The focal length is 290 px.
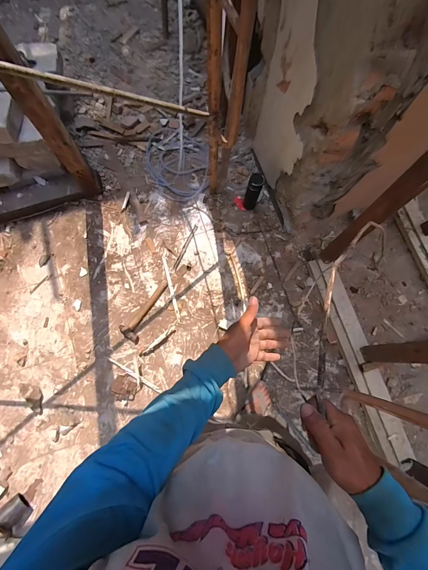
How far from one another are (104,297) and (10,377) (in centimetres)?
54.1

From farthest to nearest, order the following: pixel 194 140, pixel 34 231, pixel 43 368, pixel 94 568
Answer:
pixel 194 140, pixel 34 231, pixel 43 368, pixel 94 568

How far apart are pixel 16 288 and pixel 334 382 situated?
1.599 meters

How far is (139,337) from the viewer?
1367mm

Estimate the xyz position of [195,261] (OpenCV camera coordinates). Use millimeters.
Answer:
(-94, -116, 1449)

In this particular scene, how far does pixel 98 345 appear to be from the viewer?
135.9 centimetres

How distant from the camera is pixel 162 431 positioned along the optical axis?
0.395 meters

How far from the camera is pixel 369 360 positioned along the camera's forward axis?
1255 millimetres

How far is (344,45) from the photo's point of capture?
731 mm

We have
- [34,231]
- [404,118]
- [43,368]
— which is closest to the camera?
[404,118]

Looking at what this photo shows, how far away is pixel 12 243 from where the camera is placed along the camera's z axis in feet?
4.752

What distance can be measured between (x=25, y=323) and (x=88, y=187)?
2.466 feet

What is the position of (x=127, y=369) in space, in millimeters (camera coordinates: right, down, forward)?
(-401, 389, 1328)

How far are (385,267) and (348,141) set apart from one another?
80.8cm

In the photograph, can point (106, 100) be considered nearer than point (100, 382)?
No

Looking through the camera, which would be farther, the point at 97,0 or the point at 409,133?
the point at 97,0

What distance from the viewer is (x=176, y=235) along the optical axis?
1.482m

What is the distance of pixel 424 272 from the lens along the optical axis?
1.432 meters

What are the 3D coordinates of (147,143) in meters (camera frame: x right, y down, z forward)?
(-0.372, -0.792, 1.608)

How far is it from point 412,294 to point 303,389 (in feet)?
2.420

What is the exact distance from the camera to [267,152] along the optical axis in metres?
1.384

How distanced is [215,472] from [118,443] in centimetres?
13.2

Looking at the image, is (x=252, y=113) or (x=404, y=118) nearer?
(x=404, y=118)
